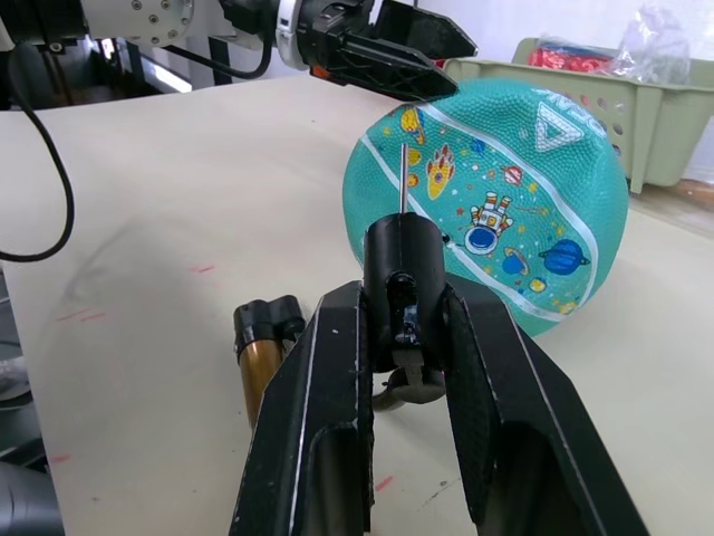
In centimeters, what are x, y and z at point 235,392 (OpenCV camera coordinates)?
(-7.3, 7.7, 26.0)

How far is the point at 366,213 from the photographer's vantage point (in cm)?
27.7

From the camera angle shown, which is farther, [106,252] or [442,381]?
[106,252]

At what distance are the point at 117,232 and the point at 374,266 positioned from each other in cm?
36.7

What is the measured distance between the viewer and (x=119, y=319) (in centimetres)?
30.3

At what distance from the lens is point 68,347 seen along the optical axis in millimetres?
281

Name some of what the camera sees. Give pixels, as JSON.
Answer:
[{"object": "needle", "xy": [403, 180]}]

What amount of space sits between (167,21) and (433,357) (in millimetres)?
303

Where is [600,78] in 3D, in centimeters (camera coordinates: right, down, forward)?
(26.4, -20.2, 47.0)

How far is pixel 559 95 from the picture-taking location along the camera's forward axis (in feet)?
0.811

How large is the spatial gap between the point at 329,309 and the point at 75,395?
0.803ft

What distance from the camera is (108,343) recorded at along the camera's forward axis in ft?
0.938

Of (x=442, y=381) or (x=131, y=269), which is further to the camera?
(x=131, y=269)

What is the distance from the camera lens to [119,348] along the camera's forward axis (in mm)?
282

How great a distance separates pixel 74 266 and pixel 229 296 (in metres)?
0.135

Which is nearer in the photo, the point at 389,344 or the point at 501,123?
the point at 389,344

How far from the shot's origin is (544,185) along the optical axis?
0.241 m

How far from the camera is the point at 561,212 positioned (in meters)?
0.235
